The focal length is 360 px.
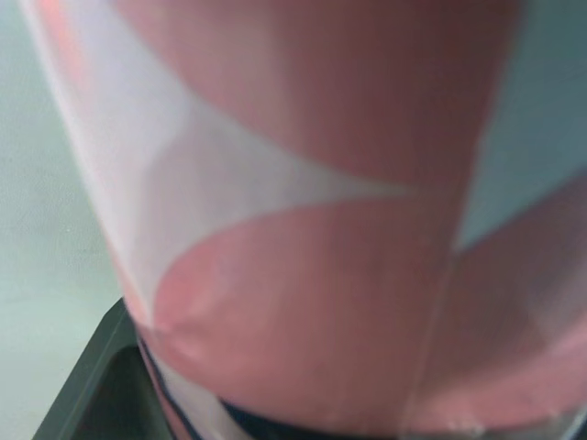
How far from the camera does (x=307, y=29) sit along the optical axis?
0.124m

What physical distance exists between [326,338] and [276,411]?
0.030 metres

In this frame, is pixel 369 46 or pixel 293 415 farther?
pixel 369 46

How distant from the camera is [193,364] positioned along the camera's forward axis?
0.253 feet

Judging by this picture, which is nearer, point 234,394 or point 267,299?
point 234,394

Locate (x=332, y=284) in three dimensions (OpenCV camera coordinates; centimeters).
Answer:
(1.2, 2.1, 11.7)

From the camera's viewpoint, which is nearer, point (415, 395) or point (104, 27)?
point (415, 395)

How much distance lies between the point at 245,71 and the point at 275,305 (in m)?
0.080

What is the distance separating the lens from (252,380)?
0.259 ft

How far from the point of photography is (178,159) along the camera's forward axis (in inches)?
5.41

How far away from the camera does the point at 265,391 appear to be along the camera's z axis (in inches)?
3.03

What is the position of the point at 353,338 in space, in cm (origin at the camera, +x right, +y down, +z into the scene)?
(1.7, 3.4, 10.3)

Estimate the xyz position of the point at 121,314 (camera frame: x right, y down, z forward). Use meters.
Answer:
(-0.034, 0.019, 0.070)

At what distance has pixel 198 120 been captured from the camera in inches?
5.20

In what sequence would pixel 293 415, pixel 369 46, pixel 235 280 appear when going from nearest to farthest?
pixel 293 415, pixel 235 280, pixel 369 46

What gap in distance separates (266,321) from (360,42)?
98mm

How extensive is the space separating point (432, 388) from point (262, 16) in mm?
133

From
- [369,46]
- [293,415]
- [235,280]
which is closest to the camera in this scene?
[293,415]

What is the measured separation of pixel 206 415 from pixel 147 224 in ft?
0.241

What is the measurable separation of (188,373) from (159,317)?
0.014 m

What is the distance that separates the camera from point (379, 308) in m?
0.122

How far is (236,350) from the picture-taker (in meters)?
0.082

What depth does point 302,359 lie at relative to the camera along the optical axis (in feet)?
0.291
